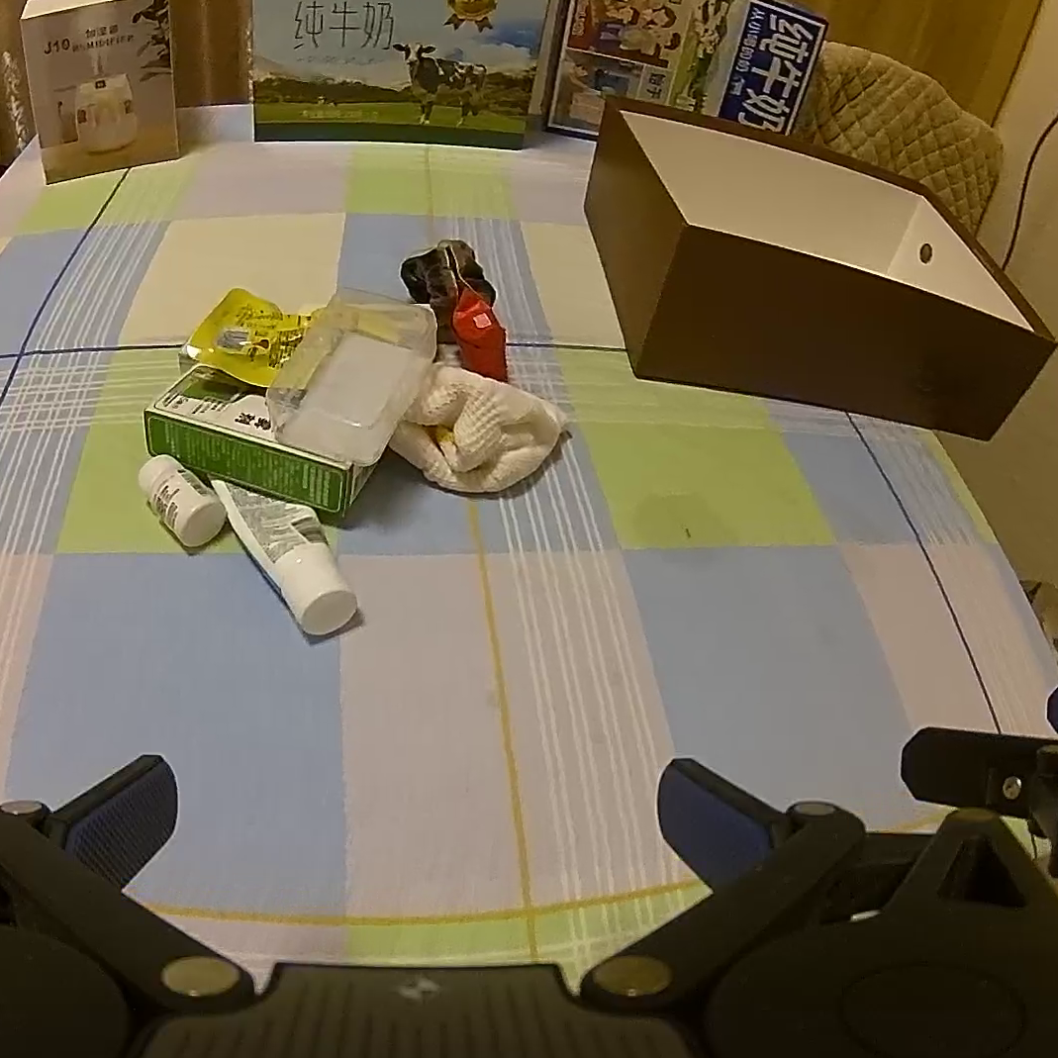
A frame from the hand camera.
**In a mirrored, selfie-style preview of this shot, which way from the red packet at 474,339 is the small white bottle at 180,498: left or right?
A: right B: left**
A

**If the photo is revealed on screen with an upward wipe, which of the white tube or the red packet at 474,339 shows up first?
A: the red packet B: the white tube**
B

